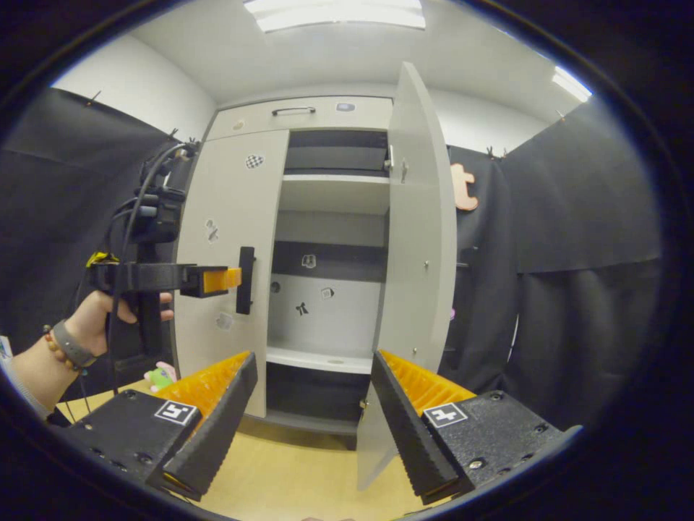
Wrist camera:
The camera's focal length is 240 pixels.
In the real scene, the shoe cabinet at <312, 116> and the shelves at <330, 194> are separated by 24.4 centimetres, point to point.
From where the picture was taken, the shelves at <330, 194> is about 54.1 centimetres away.
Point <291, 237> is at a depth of 71.4 centimetres.
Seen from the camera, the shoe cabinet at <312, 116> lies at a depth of 47.8 centimetres.
